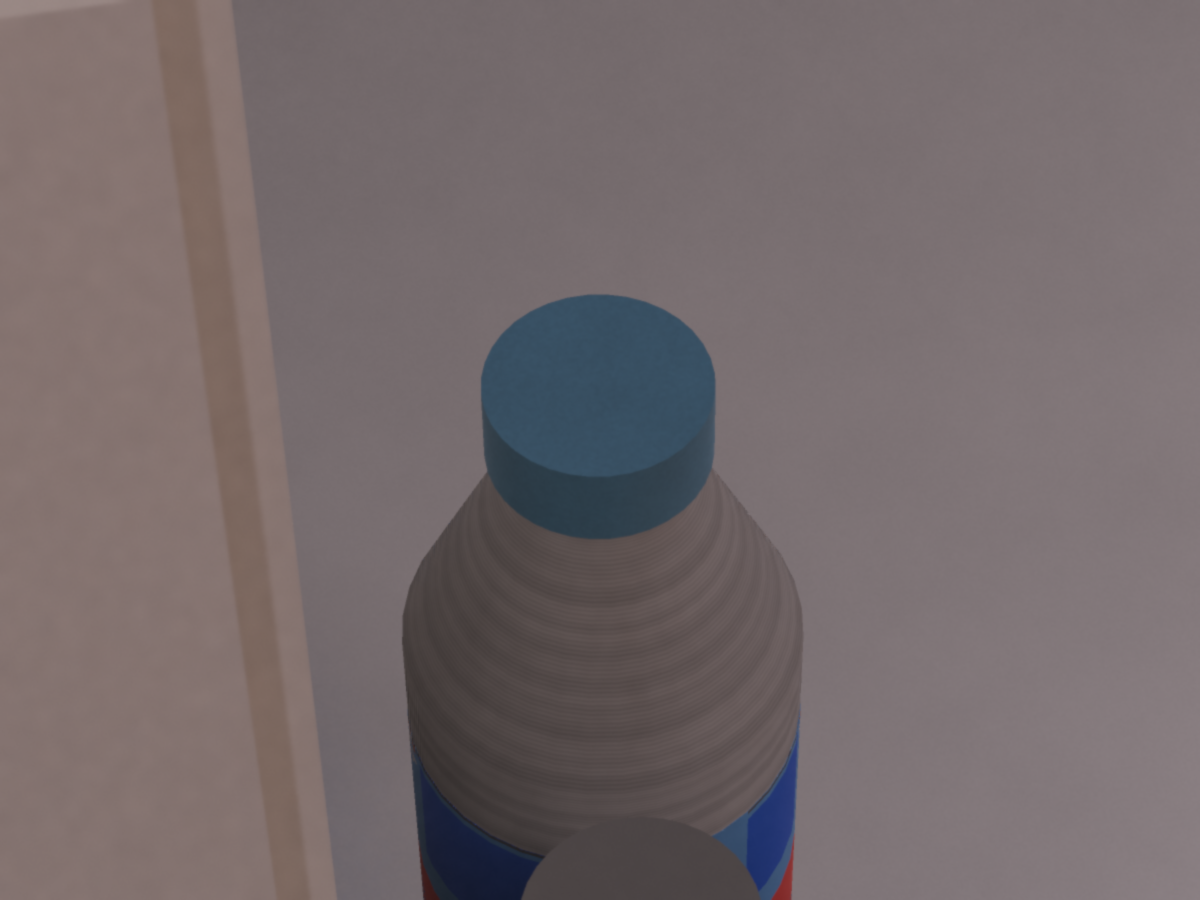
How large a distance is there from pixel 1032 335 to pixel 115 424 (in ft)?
1.499

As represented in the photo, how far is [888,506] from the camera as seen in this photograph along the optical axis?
0.719 metres

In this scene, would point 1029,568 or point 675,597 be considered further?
point 1029,568

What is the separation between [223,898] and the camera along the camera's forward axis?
355 millimetres

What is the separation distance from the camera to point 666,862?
1.633 feet

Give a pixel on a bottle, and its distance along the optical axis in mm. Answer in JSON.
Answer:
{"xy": [600, 617], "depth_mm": 525}

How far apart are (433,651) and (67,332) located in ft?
0.834

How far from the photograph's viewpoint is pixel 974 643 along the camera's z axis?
70.1 cm

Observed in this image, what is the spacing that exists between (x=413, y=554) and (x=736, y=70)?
0.131m

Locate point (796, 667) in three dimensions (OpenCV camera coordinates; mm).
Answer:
(27, 30, 550)

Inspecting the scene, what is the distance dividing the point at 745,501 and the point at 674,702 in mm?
189

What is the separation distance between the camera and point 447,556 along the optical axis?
543 millimetres

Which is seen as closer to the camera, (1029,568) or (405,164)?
(1029,568)

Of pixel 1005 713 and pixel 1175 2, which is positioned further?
pixel 1175 2

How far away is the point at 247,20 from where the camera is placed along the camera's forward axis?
79.6cm

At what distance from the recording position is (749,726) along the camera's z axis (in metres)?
0.542

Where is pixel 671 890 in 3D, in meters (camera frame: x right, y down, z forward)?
(0.009, 0.054, 0.495)

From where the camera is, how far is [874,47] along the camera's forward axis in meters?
0.789
